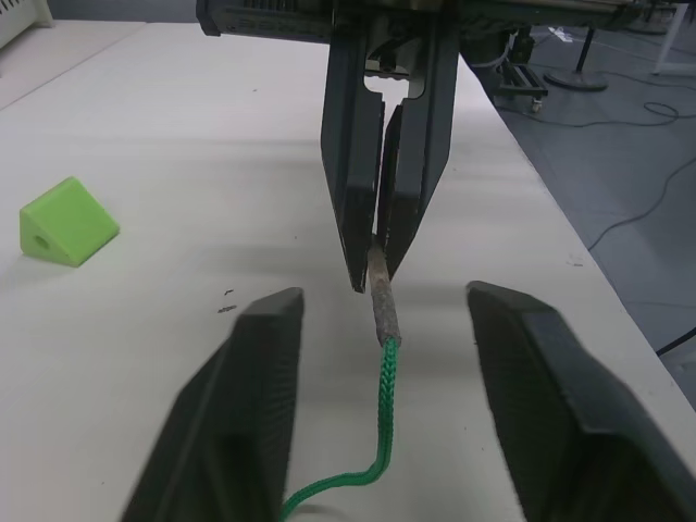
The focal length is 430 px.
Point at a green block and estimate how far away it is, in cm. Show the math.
Location: (66, 225)
Edge pixels: (29, 255), (95, 200)
Span in the image = √((95 − 29)² + (255 − 200)²) = 86 px
True span ≈ 3.8 cm
Depth = focal length × true span ÷ span in the image = 430 × 3.8 ÷ 86 = 19.0 cm
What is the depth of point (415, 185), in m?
0.11
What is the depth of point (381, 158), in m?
0.12
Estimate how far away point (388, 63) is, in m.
0.13
